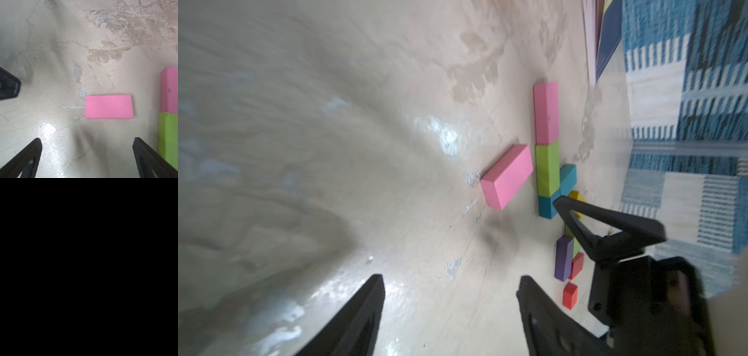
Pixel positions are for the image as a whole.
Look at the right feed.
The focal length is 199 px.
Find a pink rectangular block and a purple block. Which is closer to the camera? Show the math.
Pink rectangular block: at (508, 178), depth ≈ 16.8 cm
Purple block: at (563, 258), depth ≈ 29.6 cm
Comparison: 16.8 < 29.6
Closer to the camera: pink rectangular block
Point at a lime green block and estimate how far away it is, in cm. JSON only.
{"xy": [548, 168], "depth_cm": 22.2}
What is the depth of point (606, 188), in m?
0.485
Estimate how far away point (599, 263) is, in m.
0.193
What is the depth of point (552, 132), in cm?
21.5
